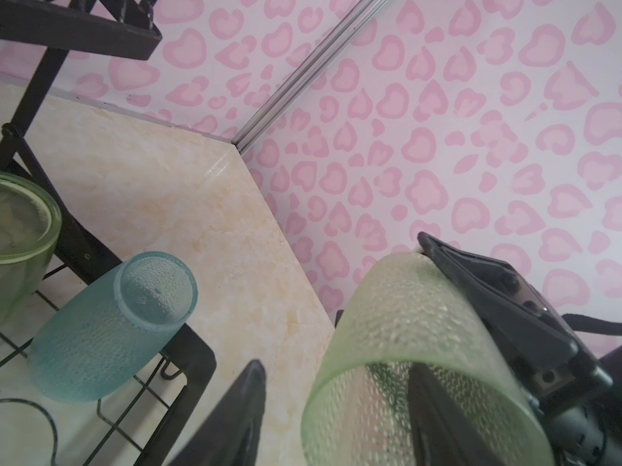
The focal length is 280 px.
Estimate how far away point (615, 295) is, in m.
0.49
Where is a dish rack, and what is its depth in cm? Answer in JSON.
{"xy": [22, 17], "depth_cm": 10.9}
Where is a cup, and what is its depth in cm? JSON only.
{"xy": [120, 320], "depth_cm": 18.2}
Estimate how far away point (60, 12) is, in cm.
12.0
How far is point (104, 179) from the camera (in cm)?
37.3
